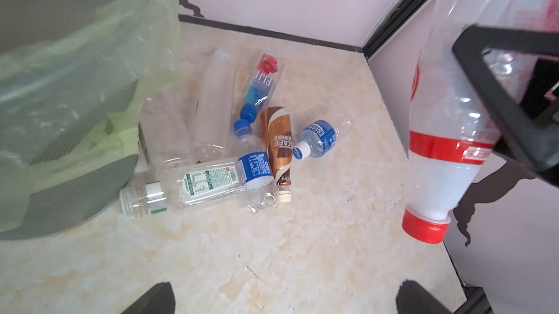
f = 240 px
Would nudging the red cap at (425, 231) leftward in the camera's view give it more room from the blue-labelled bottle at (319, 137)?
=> No
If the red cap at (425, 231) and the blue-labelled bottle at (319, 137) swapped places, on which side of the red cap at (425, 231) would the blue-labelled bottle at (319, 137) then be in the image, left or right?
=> Right
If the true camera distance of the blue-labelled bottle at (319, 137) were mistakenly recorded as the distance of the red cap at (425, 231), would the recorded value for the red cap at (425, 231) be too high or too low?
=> Too high
